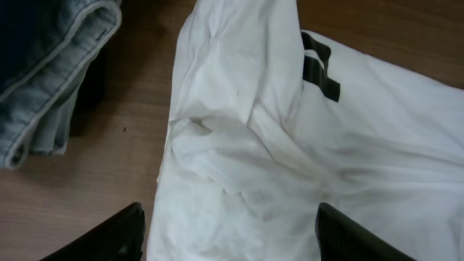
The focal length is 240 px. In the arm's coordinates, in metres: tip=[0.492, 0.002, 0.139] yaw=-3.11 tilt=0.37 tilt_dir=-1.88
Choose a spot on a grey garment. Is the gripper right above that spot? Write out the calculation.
Grey garment: at (80, 22)
Spot straight below the gripper: (213, 150)
Error right in the picture: about -0.087 m
Error up in the picture: about 0.095 m
Picture right, in the arm's axes = (cos(yaw), sin(yaw)) = (cos(-3.11), sin(-3.11)) = (-1.000, -0.032)
Picture up, in the arm's axes = (-sin(yaw), cos(yaw)) = (0.032, -1.000)
Move = error right * picture right + error up * picture up = -0.087 * (-1.000, -0.032) + 0.095 * (0.032, -1.000) = (0.090, -0.092) m
New position = tip + move = (0.492, 0.002) + (0.090, -0.092) = (0.582, -0.090) m
Length of the move = sqrt(0.090^2 + (-0.092)^2) = 0.129 m
Lined up (within 0.02 m)? 0.129 >= 0.02, so no
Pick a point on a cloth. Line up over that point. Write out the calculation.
Cloth: at (280, 146)
Spot straight below the gripper: (213, 150)
Error right in the picture: about 0.068 m
Error up in the picture: about 0.003 m
Picture right, in the arm's axes = (cos(yaw), sin(yaw)) = (cos(-3.11), sin(-3.11)) = (-1.000, -0.032)
Picture up, in the arm's axes = (-sin(yaw), cos(yaw)) = (0.032, -1.000)
Move = error right * picture right + error up * picture up = 0.068 * (-1.000, -0.032) + 0.003 * (0.032, -1.000) = (-0.068, -0.005) m
New position = tip + move = (0.492, 0.002) + (-0.068, -0.005) = (0.424, -0.003) m
Length of the move = sqrt((-0.068)^2 + (-0.005)^2) = 0.068 m
Lined up before the move (within 0.02 m)? 0.068 >= 0.02, so no
